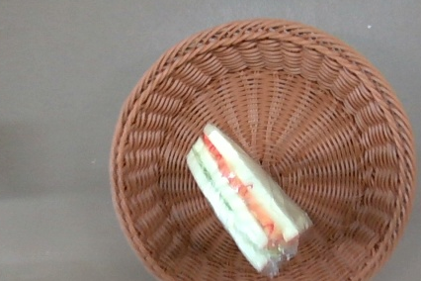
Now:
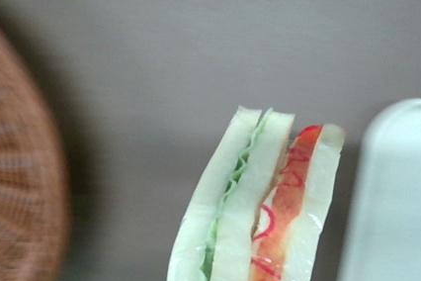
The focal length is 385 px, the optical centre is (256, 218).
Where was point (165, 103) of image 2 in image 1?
out of view
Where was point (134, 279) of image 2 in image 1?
[415, 239]
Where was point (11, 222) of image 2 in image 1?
[336, 210]
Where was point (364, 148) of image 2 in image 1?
out of view
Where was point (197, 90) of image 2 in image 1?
out of view
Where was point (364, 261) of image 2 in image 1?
out of view
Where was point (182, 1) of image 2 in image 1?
out of view
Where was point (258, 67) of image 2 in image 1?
out of view
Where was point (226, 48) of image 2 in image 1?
out of view
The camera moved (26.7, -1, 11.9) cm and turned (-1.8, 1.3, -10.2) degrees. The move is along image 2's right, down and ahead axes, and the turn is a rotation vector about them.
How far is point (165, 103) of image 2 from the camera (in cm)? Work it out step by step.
Match in image 1: out of view, so can't triangulate
Depth by eye: about 27.3 cm
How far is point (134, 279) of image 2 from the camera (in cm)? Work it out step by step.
Match in image 1: (415, 239)
Lens distortion: small
Without the rotation = (415, 239) rotated by (1.8, -1.3, 10.2) degrees = (399, 254)
Parallax in x = 399 - 134 = 265 px
Pixels from centre = 399 - 256 = 143 px
Depth = (focal length * move right - pixels from centre * move ahead) / parallax = (385 * 26.7 - 143 * 11.9) / 265 = (10279.5 - 1701.7) / 265 = 8577.8 / 265 = 32.4 cm
